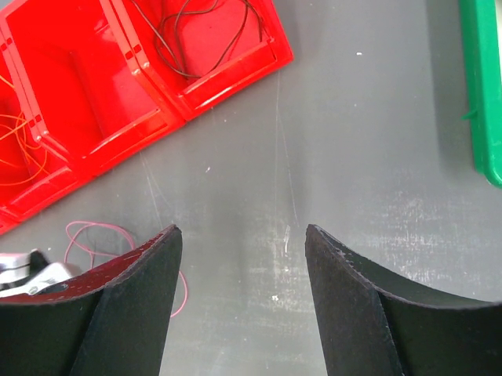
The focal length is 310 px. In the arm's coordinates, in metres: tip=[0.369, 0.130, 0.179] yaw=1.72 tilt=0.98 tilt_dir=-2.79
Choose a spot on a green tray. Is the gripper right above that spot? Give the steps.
Green tray: pixel (478, 17)
Where the gripper would land: (291, 223)
Offset right in the picture ~ 0.143 m
Offset up in the picture ~ 0.147 m
Picture right, in the arm's axes = (cos(yaw), sin(yaw)) = (cos(1.72), sin(1.72)) = (-0.149, 0.989)
Picture up, in the arm's axes = (-sin(yaw), cos(yaw)) = (-0.989, -0.149)
Move = offset right * picture right + offset up * picture up = 0.143 * (-0.149, 0.989) + 0.147 * (-0.989, -0.149) = (-0.167, 0.120) m
Goal = tip + move = (0.369, 0.130) + (-0.167, 0.120) = (0.202, 0.250) m
Distance to move = sqrt((-0.167)**2 + 0.120**2) = 0.206 m
Lined up (within 0.02 m)? 0.206 >= 0.02, so no
